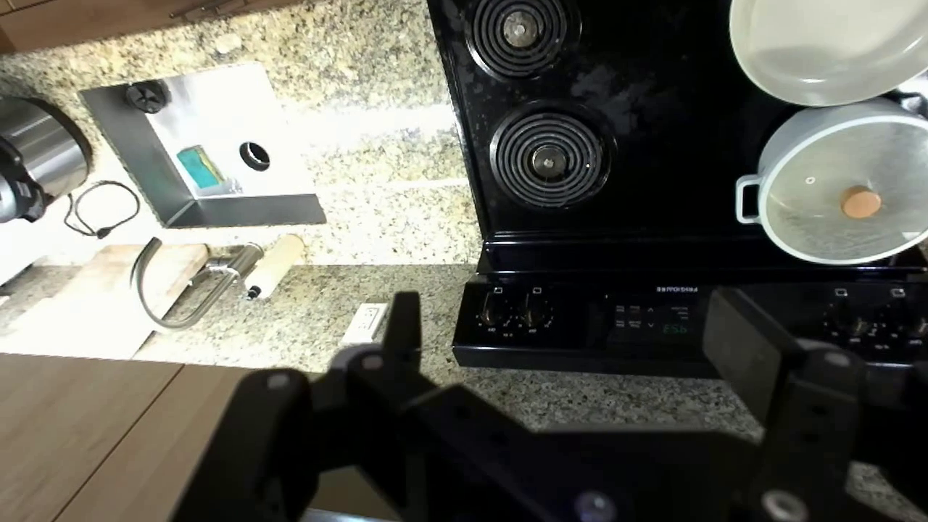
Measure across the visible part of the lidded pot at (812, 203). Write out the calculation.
Actual size ≈ 23.9 cm
Opposite edges: (831, 107), (831, 264)
Size in pixels = 264 - 107 = 157 px
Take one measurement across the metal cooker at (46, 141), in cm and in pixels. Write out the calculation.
Actual size ≈ 25.4 cm
Opposite edges: (46, 101), (46, 209)
Size in pixels = 209 - 101 = 108 px
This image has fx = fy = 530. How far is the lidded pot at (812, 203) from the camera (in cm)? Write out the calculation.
Distance from the camera = focal length × actual size / size in pixels = 530 × 23.9 / 157 = 80.7 cm
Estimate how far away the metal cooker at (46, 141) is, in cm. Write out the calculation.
Distance from the camera = focal length × actual size / size in pixels = 530 × 25.4 / 108 = 124.6 cm
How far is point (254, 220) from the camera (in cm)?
136.9
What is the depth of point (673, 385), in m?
0.886
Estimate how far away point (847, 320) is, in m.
0.817
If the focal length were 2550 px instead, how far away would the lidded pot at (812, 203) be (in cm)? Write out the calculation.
Distance from the camera = focal length × actual size / size in pixels = 2550 × 23.9 / 157 = 388.2 cm
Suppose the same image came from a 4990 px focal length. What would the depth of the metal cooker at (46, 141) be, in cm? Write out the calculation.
Distance from the camera = focal length × actual size / size in pixels = 4990 × 25.4 / 108 = 1173.6 cm
